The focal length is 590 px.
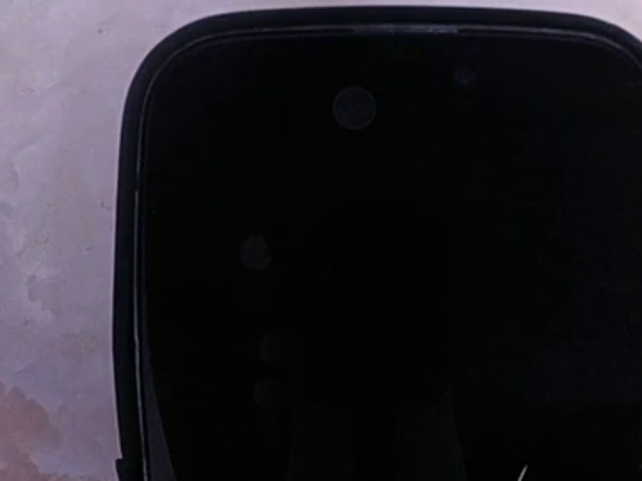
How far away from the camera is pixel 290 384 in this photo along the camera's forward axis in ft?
0.245

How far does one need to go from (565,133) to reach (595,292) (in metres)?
0.022

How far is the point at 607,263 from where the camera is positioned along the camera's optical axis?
0.235 ft

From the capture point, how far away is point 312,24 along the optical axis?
80 millimetres

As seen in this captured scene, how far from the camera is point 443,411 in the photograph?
0.072m

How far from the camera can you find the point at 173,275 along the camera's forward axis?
78 millimetres

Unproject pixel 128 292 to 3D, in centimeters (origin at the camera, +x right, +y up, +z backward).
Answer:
(-2.7, -0.7, -7.9)

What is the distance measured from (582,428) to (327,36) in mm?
63

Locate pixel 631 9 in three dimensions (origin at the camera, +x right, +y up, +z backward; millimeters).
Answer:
(98, 76, -163)

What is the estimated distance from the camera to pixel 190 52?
0.081m

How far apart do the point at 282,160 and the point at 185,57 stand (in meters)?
0.021

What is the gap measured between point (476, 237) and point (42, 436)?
105 millimetres

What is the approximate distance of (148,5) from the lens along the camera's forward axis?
15.9 cm

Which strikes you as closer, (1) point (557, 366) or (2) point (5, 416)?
(1) point (557, 366)

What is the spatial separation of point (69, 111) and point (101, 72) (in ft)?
0.045

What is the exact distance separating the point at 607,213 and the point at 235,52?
0.183 ft

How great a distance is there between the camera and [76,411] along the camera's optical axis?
122 millimetres

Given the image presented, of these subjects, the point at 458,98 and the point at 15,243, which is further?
the point at 15,243

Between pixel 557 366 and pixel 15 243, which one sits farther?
pixel 15 243

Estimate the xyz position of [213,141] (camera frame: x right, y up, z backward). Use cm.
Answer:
(-1.5, 1.3, -7.9)

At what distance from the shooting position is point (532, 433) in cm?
7.0
